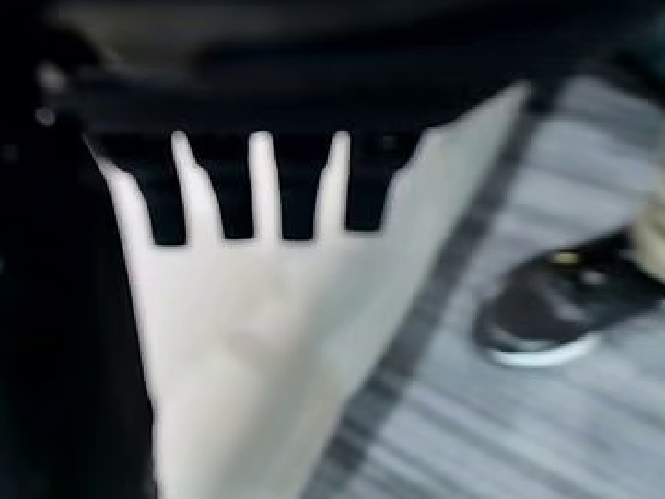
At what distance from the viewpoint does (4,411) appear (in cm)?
7.4

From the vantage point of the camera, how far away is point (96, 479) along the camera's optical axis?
9.3cm

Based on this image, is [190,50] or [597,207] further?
[597,207]

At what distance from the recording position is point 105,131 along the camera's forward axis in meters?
0.079

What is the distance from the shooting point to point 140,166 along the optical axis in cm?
9.7

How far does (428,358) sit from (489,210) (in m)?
0.208

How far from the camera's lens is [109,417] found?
3.62 inches

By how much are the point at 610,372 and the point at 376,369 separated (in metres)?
0.243

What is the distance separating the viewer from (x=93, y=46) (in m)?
0.062

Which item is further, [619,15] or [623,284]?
[623,284]

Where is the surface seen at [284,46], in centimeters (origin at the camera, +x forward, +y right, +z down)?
(6.3, -0.6, -2.3)

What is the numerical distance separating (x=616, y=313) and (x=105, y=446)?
57.5cm

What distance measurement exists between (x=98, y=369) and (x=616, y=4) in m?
0.086

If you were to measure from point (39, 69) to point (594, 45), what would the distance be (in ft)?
0.218

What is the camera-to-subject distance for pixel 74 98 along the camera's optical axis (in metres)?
0.070

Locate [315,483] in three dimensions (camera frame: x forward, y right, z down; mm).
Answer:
(598, -19, 252)

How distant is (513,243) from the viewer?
69.3 cm

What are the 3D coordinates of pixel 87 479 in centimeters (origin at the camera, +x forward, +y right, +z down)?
(9.1, -4.1, 3.9)

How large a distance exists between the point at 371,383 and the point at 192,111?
594 millimetres

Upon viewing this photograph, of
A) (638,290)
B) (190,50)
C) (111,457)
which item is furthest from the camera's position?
(638,290)

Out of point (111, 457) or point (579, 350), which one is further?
point (579, 350)

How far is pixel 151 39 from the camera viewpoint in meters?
0.061

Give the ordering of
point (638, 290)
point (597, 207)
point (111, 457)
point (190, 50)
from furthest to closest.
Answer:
1. point (597, 207)
2. point (638, 290)
3. point (111, 457)
4. point (190, 50)
